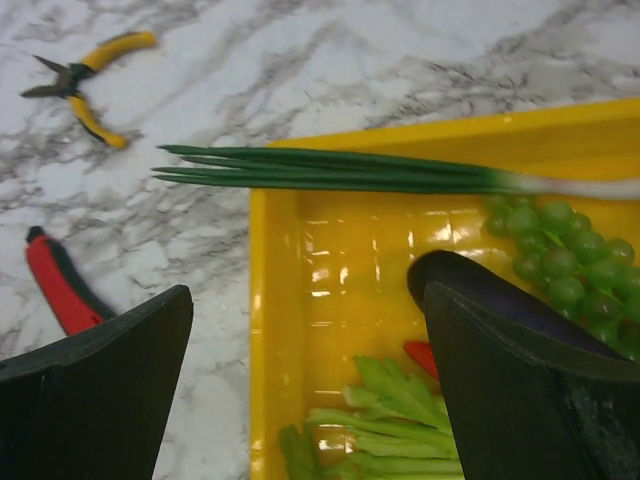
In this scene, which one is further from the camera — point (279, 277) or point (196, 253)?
point (196, 253)

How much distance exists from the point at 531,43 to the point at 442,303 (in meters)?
0.267

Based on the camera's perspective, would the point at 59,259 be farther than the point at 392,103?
Yes

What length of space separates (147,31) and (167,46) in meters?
0.031

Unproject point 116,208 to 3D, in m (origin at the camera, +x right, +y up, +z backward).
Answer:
(-0.190, 0.031, -0.360)

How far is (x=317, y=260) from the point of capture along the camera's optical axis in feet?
1.005

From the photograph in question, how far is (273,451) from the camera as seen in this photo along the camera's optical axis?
243 mm

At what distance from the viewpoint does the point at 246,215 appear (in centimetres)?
32.8

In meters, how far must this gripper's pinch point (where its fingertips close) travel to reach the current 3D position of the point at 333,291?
0.152

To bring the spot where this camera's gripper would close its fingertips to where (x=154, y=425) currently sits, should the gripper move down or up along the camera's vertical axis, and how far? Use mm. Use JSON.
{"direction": "down", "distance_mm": 34}

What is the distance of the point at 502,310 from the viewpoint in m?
0.223

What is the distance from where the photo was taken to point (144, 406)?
0.107m

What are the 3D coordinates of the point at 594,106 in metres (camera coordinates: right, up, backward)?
(0.153, 0.076, -0.219)

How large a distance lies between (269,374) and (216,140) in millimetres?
208

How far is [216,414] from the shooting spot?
0.309 m

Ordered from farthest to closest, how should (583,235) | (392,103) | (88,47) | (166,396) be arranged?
(88,47), (392,103), (583,235), (166,396)

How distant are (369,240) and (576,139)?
149mm

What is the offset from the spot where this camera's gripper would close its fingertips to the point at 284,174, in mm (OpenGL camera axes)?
(-19, 63, -105)

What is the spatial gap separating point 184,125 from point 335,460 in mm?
305

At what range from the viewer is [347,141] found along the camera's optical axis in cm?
25.1

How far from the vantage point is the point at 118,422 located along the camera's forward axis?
94 mm

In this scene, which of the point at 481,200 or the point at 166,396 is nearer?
the point at 166,396

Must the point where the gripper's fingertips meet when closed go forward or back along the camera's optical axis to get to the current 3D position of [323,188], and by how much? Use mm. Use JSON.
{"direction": "forward", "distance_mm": 106}

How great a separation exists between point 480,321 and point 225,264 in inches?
10.07

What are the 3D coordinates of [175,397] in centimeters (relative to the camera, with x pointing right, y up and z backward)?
(-12.1, -12.7, -32.0)

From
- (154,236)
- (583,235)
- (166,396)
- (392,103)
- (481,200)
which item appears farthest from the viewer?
(154,236)

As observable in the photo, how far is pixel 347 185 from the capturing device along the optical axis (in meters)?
0.254
